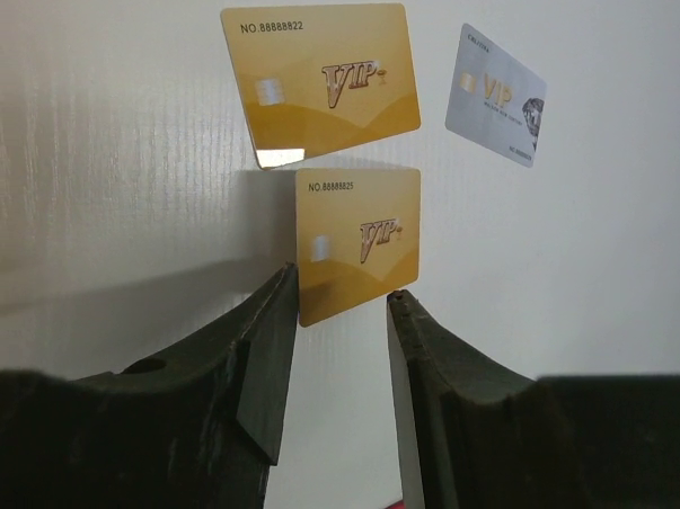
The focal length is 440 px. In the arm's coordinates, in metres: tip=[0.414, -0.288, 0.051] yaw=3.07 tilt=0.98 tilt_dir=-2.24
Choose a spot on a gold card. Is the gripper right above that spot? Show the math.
Gold card: pixel (324, 72)
Where the gripper would land: (311, 289)
Error right in the picture: about 0.013 m
Error up in the picture: about 0.082 m
Picture right, in the arm's axes = (cos(yaw), sin(yaw)) = (cos(3.07), sin(3.07)) = (-0.997, 0.072)
Picture up, in the arm's axes = (-sin(yaw), cos(yaw)) = (-0.072, -0.997)
Move = error right * picture right + error up * picture up = 0.013 * (-0.997, 0.072) + 0.082 * (-0.072, -0.997) = (-0.019, -0.081) m
Goal = tip + move = (0.414, -0.288) + (-0.019, -0.081) = (0.395, -0.369) m
Distance to move = sqrt((-0.019)^2 + (-0.081)^2) = 0.083 m
Lined up (within 0.02 m)? 0.083 >= 0.02, so no
